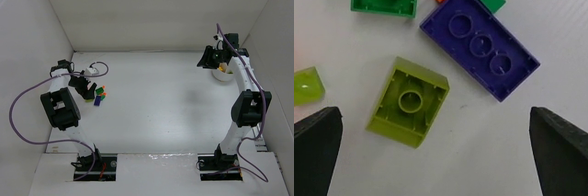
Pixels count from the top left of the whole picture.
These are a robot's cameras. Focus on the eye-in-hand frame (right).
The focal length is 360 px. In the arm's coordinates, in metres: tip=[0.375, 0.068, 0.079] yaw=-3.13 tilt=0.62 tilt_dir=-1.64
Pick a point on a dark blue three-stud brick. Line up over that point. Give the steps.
Dark blue three-stud brick: pixel (479, 44)
Where the gripper would land: (431, 82)
Offset right in the picture ≈ 0.027 m
Offset up in the picture ≈ 0.019 m
Picture right, in the arm's axes = (cos(yaw), sin(yaw)) = (cos(-3.13), sin(-3.13)) = (-1.000, -0.012)
Picture up, in the arm's axes = (-sin(yaw), cos(yaw)) = (0.012, -1.000)
Move = offset right × picture right + offset up × picture up = 0.027 × (-1.000, -0.012) + 0.019 × (0.012, -1.000) = (-0.027, -0.019) m
Target = tip + move = (0.375, 0.068) + (-0.027, -0.019) = (0.348, 0.049) m
Length of the move = √((-0.027)² + (-0.019)²) = 0.033 m
Lined up before the move (within 0.02 m)? 0.033 ≥ 0.02, so no
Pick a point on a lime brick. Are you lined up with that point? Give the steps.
Lime brick: pixel (409, 99)
Where the gripper would land: (431, 82)
Offset right in the picture ≈ -0.013 m
Offset up in the picture ≈ -0.011 m
Picture right, in the arm's axes = (cos(yaw), sin(yaw)) = (cos(-3.13), sin(-3.13)) = (-1.000, -0.012)
Picture up, in the arm's axes = (-sin(yaw), cos(yaw)) = (0.012, -1.000)
Move = offset right × picture right + offset up × picture up = -0.013 × (-1.000, -0.012) + (-0.011) × (0.012, -1.000) = (0.013, 0.011) m
Target = tip + move = (0.375, 0.068) + (0.013, 0.011) = (0.388, 0.079) m
Length of the move = √(0.013² + 0.011²) = 0.017 m
Lined up (within 0.02 m)? 0.017 < 0.02, so yes
